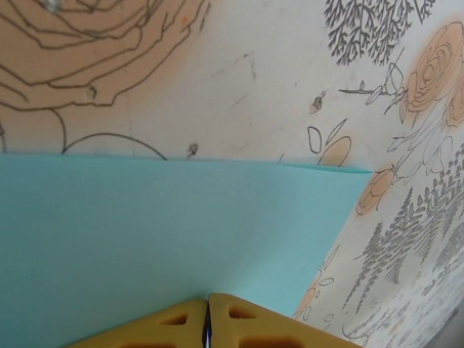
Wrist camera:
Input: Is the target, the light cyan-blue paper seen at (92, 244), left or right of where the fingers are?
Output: Left.
